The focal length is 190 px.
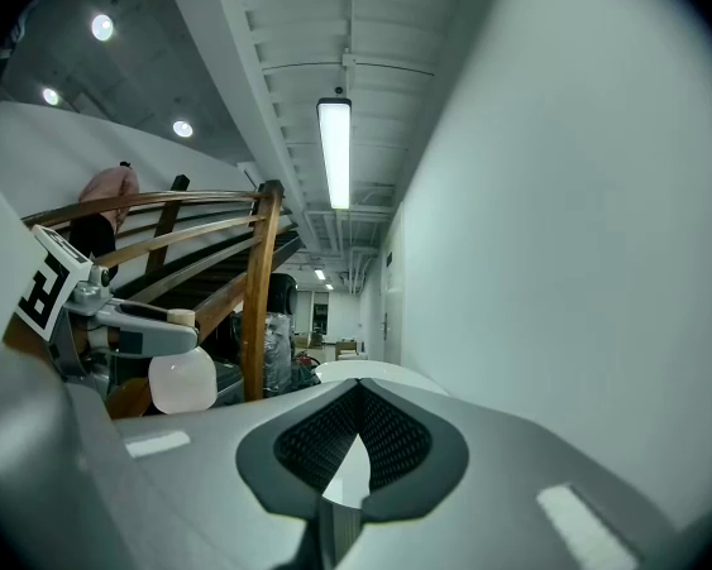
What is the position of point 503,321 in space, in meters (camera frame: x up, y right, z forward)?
(-0.103, 0.419, 0.455)

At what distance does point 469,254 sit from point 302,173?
184.4 cm

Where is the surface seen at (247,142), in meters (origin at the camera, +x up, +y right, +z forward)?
(1.083, -0.826, 1.147)

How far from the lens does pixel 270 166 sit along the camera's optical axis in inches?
56.00

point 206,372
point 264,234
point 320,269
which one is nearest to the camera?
point 206,372

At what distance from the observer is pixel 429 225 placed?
102.8 centimetres

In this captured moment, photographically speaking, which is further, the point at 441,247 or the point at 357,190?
the point at 357,190

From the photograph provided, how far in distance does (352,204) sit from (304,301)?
2938 mm

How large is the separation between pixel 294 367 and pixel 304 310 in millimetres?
2158

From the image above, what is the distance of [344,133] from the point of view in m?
1.02

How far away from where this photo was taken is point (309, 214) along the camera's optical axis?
7.714 feet

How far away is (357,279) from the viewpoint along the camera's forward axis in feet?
13.24

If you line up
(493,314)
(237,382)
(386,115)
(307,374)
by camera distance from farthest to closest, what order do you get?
1. (307,374)
2. (386,115)
3. (237,382)
4. (493,314)

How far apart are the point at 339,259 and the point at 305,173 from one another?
1965mm

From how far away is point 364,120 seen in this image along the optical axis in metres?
1.20

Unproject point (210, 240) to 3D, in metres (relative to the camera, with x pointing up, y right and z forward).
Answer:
(0.662, -2.156, 2.426)

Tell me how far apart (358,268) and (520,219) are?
330.5cm

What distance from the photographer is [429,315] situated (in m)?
0.99

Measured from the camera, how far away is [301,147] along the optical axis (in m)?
1.46

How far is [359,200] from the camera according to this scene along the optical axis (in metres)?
2.21

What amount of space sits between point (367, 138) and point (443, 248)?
1.21 m

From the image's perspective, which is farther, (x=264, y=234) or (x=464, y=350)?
(x=264, y=234)

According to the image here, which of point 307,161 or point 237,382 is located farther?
point 307,161
